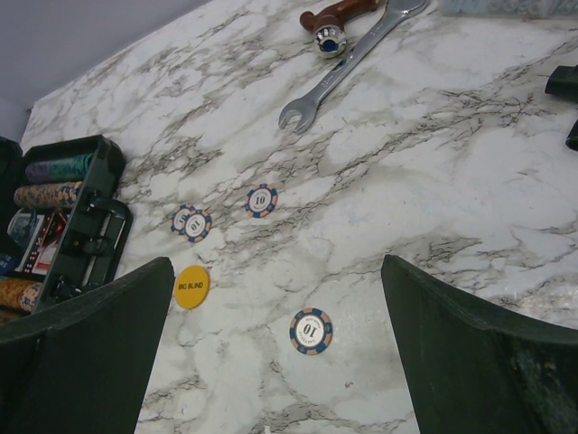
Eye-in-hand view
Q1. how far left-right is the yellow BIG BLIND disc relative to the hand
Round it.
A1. left 10 cm

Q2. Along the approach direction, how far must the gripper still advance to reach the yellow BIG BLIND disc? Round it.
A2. 11 cm

